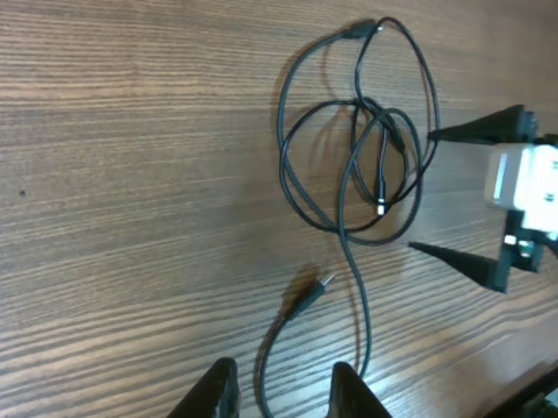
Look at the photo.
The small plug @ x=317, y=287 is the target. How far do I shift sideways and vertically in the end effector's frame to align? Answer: right: 22 mm and down: 125 mm
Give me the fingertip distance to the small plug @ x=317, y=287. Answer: about 255 mm
